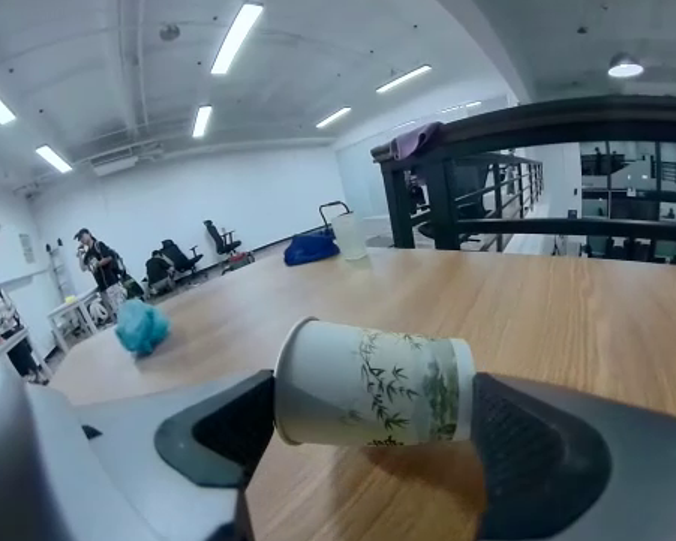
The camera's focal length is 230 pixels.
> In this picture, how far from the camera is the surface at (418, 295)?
0.28 meters.
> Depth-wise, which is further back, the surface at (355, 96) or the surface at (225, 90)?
The surface at (355, 96).
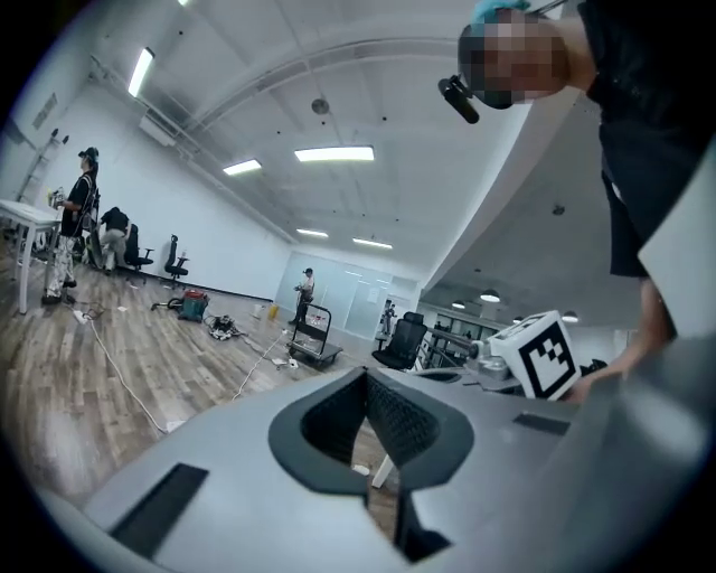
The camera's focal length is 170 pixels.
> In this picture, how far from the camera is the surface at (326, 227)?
6.27 meters.
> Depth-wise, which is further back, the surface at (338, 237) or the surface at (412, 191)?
The surface at (338, 237).
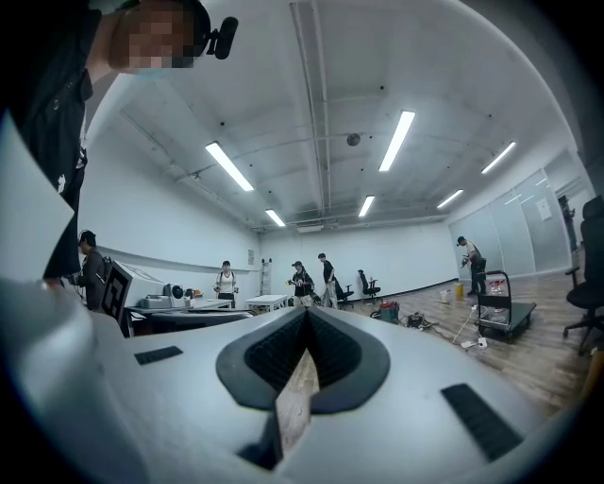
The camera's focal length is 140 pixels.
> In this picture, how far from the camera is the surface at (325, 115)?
1.77 meters.
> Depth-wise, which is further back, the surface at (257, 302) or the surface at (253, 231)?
The surface at (253, 231).
